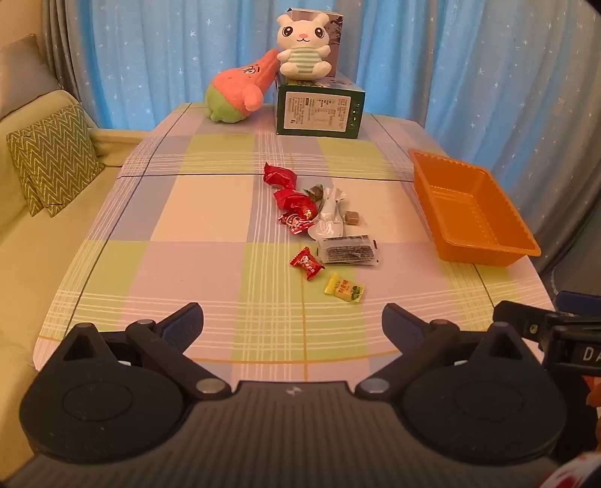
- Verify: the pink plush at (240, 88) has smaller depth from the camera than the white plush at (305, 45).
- no
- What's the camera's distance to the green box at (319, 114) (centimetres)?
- 61 cm
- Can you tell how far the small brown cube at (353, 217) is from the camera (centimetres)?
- 43 cm
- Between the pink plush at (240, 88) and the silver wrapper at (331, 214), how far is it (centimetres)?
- 42 cm
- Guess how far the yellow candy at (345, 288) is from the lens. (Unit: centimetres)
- 34 cm
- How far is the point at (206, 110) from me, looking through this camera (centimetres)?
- 73 cm
